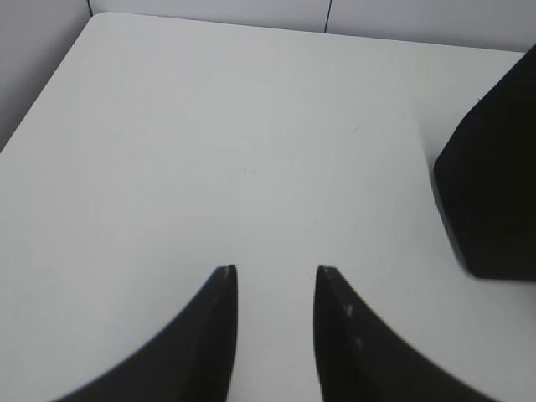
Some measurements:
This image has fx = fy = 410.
**From the fingertips, how far forward (along the gripper axis) is the black bag located at (494, 193)?
A: 23.4 cm
B: 6.6 cm
C: 3.5 cm
D: 12.4 cm**
A

**What direction, left or right, puts the gripper in line with the black bag located at (494, 193)?
A: right
B: left**
A

